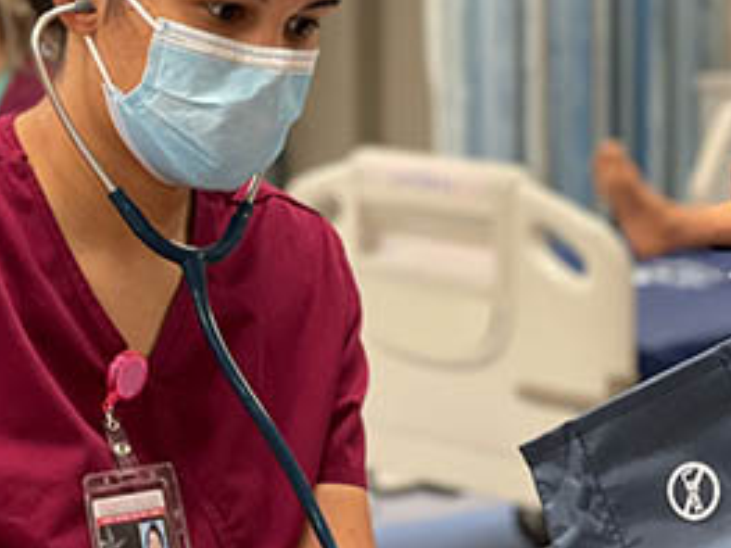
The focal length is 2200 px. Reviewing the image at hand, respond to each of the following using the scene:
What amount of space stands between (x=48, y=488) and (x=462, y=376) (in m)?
2.33

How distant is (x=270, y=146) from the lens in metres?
1.79

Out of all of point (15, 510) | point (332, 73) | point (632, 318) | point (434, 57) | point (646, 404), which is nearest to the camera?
point (646, 404)

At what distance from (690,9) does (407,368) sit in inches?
85.7

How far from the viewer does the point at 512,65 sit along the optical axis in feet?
18.0

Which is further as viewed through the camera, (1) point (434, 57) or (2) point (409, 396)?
(1) point (434, 57)

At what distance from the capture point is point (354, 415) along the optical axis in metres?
1.84

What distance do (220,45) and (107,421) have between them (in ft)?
1.00

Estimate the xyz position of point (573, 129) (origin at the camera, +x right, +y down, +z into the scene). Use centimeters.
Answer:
(54, -37, 567)

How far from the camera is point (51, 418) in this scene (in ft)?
5.34

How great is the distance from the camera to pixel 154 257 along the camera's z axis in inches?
69.3

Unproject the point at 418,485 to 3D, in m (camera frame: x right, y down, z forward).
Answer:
(0.12, 0.46, 4.82)

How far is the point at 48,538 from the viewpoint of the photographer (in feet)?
5.24

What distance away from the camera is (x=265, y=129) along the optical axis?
5.79 feet

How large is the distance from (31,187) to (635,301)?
2.23 m

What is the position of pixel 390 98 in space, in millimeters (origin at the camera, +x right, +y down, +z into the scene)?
(81, -562, 7080)

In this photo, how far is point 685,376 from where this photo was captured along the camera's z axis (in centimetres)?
135

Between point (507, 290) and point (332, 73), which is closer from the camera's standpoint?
point (507, 290)

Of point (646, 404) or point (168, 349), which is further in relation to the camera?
point (168, 349)

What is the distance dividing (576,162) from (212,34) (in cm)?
402

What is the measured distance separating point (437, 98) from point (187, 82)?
378cm

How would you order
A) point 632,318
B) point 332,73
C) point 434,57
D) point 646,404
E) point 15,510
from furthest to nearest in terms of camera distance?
point 332,73
point 434,57
point 632,318
point 15,510
point 646,404

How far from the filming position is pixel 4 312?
1620 millimetres
